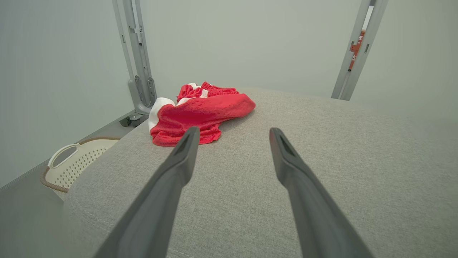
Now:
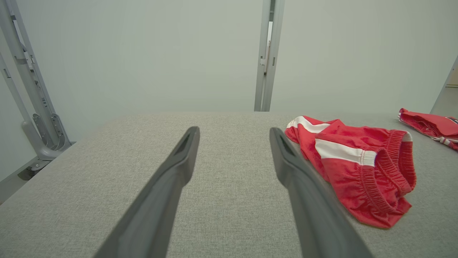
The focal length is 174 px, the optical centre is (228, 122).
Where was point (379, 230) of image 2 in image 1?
out of view
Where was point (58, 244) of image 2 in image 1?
hidden
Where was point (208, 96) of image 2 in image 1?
[284, 79]
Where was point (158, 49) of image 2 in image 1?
[244, 28]
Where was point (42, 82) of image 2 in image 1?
[145, 50]
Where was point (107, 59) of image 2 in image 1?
[199, 34]
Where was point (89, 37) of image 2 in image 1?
[188, 13]
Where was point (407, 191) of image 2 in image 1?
out of view
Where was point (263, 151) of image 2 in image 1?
[352, 134]
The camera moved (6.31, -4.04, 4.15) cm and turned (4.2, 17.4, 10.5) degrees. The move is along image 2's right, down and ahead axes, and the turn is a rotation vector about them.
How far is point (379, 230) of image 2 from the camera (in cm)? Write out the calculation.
Match in image 1: out of view, so can't triangulate
Depth: about 21.5 cm
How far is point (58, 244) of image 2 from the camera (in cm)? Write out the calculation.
Match in image 1: hidden, so can't triangulate
Depth: about 19.1 cm
